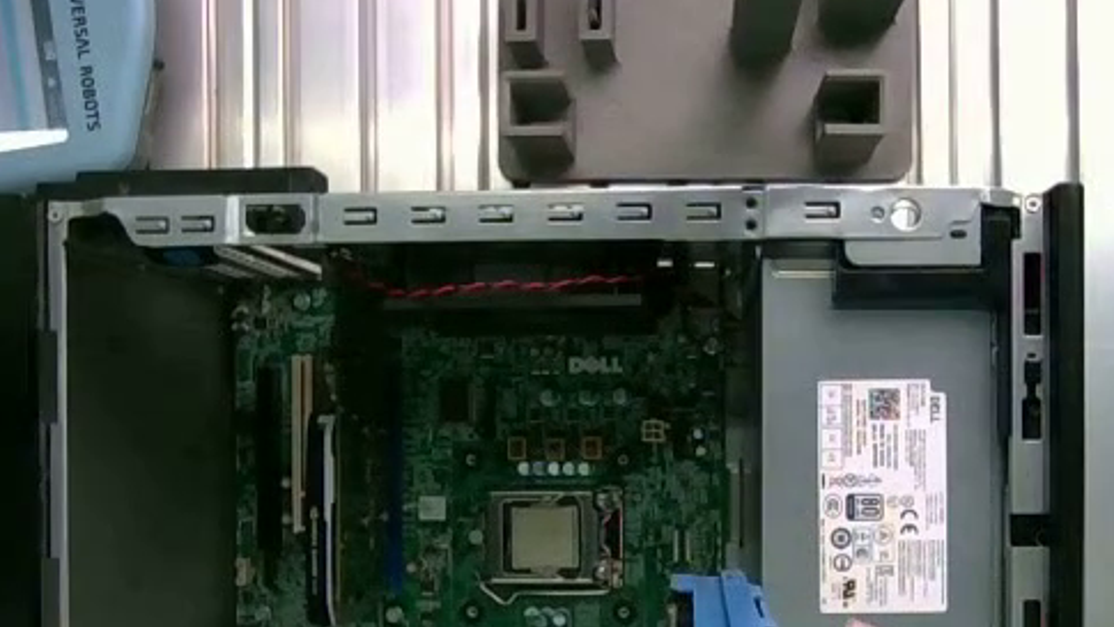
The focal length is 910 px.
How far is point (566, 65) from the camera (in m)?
0.45
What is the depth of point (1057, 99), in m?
0.45
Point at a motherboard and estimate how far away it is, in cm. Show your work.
Position in the image: (460, 488)
Opposite edges: (238, 526), (727, 529)
Size in the image = sqrt((727 - 238)^2 + (529 - 526)^2) = 489 px
True size ≈ 24.3 cm
Depth = focal length * true size / size in the image = 910 * 24.3 / 489 = 45.2 cm
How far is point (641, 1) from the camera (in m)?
0.45
